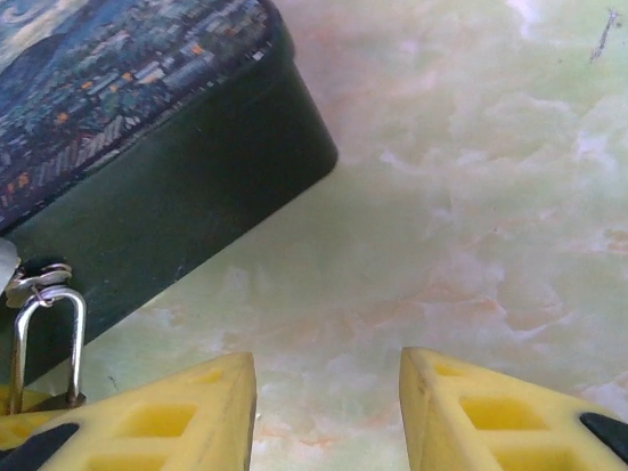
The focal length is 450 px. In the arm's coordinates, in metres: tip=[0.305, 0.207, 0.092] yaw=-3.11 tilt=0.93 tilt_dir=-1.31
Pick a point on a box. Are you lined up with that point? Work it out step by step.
Box: at (99, 106)
Where the gripper would land if lowered straight down: (392, 390)
Gap right in the image ≈ -0.071 m
Gap up in the image ≈ 0.081 m
Image right, in the arm's axes = (cos(yaw), sin(yaw)) = (cos(-3.11), sin(-3.11)) = (-1.000, -0.032)
Image up, in the arm's axes = (-sin(yaw), cos(yaw)) = (0.032, -1.000)
Move = gap right * image right + gap up * image up = -0.071 * (-1.000, -0.032) + 0.081 * (0.032, -1.000) = (0.074, -0.079) m
Target = tip + move = (0.305, 0.207) + (0.074, -0.079) = (0.379, 0.128) m
Distance to move = sqrt(0.074^2 + (-0.079)^2) = 0.108 m
Lined up (within 0.02 m)? 0.108 >= 0.02, so no
